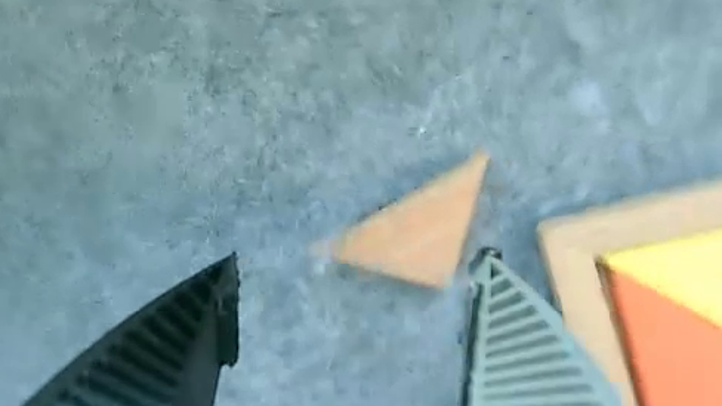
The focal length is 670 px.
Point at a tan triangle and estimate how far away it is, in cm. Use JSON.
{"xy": [415, 233], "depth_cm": 16.8}
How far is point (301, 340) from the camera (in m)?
0.177
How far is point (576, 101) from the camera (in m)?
0.159
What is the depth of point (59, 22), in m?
0.181
